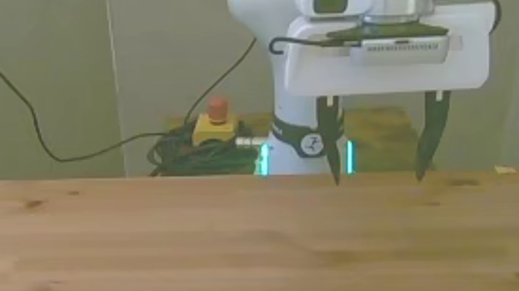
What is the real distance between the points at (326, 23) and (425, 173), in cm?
19.5
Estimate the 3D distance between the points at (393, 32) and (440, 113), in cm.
10.5
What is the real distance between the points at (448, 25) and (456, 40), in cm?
1.8
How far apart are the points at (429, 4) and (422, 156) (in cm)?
15.8
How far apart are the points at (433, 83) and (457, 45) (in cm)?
4.0
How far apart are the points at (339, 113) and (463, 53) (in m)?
0.127
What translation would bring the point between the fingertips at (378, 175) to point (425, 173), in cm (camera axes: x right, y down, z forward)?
4.5, -0.1, -1.4
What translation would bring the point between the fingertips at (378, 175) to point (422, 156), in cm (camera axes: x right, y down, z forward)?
3.9, -1.8, -2.1
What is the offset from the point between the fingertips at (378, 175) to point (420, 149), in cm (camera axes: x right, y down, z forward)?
3.9, -2.6, -1.5
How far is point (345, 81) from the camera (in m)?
0.710
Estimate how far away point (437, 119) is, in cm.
73.2
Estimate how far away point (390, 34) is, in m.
0.676
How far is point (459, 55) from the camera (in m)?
0.696
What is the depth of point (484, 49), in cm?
69.3
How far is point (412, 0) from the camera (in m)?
0.652
